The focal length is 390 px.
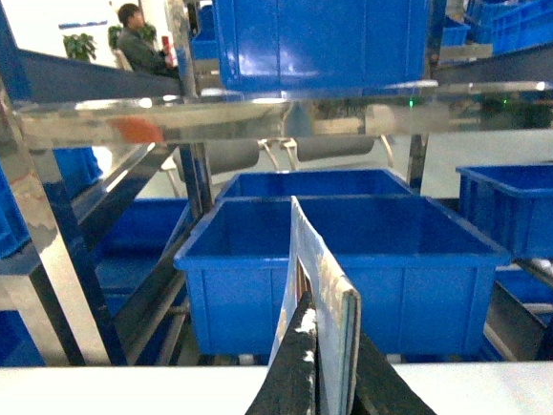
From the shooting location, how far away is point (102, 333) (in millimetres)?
528

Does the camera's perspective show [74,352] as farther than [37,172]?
Yes

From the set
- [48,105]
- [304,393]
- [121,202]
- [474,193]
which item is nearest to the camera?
[304,393]

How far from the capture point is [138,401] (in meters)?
0.472

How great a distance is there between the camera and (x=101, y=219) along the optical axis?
0.657 meters

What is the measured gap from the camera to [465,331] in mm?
568

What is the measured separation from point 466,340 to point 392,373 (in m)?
0.593

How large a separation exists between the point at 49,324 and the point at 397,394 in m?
0.573

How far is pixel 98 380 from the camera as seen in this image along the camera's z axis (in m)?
0.501

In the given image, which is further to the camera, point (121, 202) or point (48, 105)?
point (121, 202)

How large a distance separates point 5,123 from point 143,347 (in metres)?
0.424

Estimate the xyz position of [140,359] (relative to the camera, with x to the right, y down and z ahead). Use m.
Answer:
(-0.232, 0.262, 0.656)

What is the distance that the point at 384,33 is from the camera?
1.966 feet

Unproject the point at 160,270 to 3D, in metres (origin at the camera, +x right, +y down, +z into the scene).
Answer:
(-0.253, 0.140, 0.850)

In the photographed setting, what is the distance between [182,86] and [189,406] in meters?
0.824

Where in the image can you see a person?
(139, 49)

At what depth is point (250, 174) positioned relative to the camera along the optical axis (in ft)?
3.829

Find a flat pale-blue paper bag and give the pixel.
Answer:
(322,269)

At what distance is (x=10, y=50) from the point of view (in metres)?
0.390
